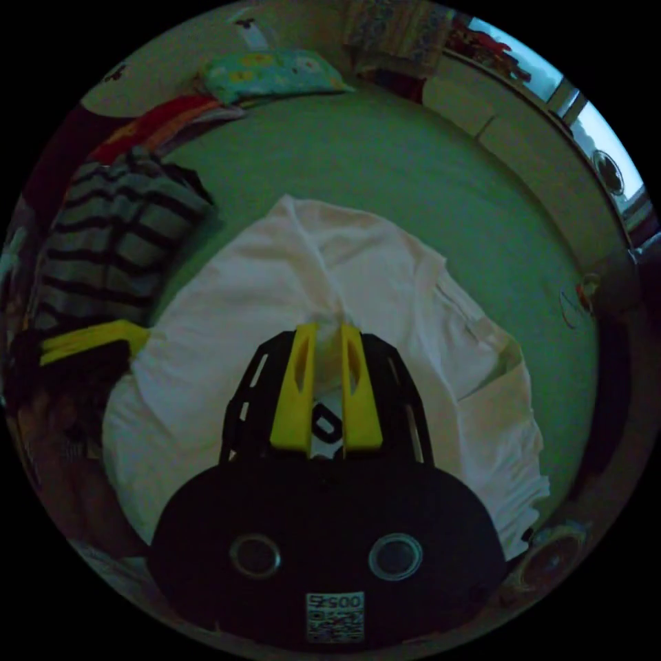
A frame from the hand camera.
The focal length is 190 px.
In camera coordinates, pixel column 295, row 295 has a depth of 8.4 in.
The distance between the camera and pixel column 178, row 289 comes out to 8.3 in.
Relative to the camera, pixel column 443, row 463 sits at a depth of 6.8 in.
A string stretched from pixel column 443, row 463 to pixel column 226, row 246 would measure 15.1 in.
